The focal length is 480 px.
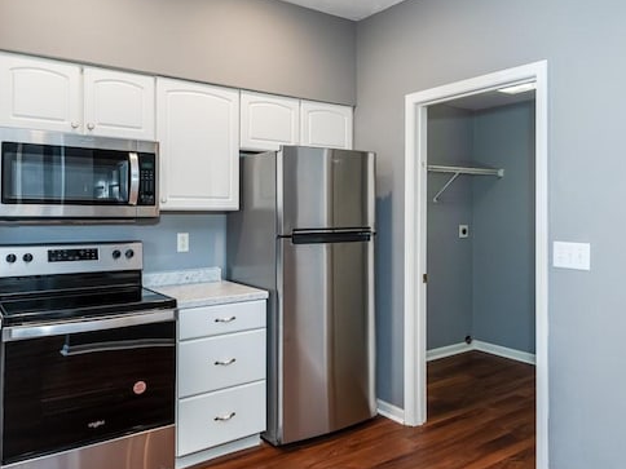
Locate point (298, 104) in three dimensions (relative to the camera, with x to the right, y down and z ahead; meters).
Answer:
(-0.10, -0.88, 3.26)

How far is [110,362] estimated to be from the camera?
217 centimetres

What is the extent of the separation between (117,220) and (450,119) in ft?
11.1

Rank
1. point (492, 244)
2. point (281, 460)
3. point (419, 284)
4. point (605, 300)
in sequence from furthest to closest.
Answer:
point (492, 244), point (419, 284), point (281, 460), point (605, 300)

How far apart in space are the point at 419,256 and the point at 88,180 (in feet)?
6.61

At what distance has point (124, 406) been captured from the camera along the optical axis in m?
2.22

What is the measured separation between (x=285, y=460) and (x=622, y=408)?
5.39ft

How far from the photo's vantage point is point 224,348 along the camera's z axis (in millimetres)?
2627

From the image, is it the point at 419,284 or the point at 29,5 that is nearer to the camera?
the point at 29,5

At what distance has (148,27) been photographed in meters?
2.64

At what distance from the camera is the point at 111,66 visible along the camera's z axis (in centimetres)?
251

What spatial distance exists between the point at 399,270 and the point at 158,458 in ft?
5.89

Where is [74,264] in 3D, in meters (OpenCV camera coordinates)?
(-1.28, 0.16, 2.53)

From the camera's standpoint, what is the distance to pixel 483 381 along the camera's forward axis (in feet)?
13.2

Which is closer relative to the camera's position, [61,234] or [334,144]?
[61,234]

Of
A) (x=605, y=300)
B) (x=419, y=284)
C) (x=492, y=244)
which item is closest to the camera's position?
(x=605, y=300)

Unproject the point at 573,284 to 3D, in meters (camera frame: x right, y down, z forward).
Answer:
(1.21, 0.24, 2.32)

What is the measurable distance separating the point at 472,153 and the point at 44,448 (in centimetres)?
443

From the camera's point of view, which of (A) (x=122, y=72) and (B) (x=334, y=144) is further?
(B) (x=334, y=144)

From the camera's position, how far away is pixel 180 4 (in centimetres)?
277

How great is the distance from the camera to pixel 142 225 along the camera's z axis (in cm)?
285

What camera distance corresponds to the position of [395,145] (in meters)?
3.24

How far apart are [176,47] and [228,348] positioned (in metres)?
1.73
